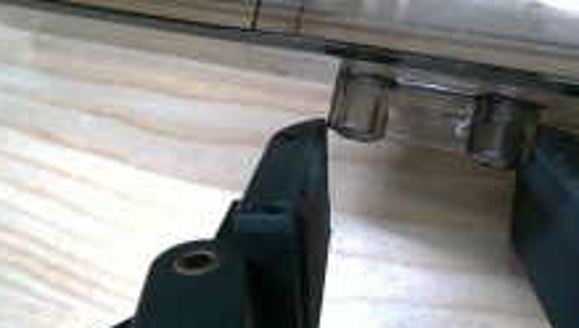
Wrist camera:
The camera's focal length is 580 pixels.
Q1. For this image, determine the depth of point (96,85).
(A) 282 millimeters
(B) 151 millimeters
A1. B

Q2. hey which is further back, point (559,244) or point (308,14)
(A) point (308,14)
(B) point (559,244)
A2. A

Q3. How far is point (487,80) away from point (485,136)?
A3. 8 millimeters

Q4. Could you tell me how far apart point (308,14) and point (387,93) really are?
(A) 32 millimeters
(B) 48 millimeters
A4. B

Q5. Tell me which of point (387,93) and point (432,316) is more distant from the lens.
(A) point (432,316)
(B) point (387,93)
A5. A

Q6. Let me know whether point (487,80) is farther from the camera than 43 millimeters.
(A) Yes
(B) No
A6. A

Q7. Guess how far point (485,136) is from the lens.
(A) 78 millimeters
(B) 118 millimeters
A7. A

